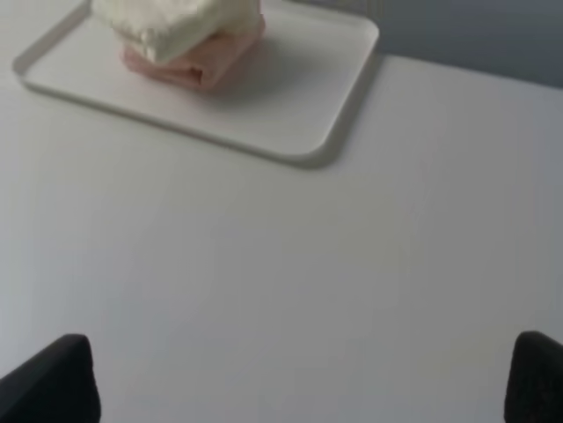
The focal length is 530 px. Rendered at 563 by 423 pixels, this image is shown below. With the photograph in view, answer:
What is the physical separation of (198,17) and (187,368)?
315 millimetres

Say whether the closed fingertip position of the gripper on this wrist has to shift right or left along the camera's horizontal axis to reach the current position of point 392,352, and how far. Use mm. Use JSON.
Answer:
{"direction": "right", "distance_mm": 77}

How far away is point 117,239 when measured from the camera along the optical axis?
0.448 metres

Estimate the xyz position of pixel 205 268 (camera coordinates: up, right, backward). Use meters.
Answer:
(-0.044, -0.063, -0.431)

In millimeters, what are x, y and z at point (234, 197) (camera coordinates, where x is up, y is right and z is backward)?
(14, -44, -478)

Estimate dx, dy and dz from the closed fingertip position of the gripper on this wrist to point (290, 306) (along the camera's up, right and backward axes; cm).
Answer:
(-4.1, 0.3, -29.0)

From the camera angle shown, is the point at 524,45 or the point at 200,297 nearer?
the point at 200,297

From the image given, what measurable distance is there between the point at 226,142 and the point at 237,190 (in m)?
0.070

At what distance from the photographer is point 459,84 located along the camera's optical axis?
0.583 meters

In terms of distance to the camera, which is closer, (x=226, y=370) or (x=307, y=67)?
(x=226, y=370)

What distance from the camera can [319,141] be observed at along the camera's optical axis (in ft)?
1.735

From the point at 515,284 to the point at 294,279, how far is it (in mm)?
175

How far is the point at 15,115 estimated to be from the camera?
536 millimetres

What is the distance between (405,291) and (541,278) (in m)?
0.111

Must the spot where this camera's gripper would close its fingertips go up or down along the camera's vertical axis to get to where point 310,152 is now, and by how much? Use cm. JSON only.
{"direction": "up", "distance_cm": 8.8}

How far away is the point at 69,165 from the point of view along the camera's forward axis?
1.632 feet

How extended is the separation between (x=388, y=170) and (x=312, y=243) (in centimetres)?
11.3

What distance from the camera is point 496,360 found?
389 millimetres

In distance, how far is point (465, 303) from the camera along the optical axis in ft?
1.370

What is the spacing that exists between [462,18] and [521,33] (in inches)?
2.78

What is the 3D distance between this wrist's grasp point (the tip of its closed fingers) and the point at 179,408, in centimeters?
27.3

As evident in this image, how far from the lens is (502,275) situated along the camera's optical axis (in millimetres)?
434

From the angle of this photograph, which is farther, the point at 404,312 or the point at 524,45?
the point at 524,45

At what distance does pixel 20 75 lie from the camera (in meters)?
0.574

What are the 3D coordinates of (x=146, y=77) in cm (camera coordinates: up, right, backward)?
(14.6, -14.7, -57.9)
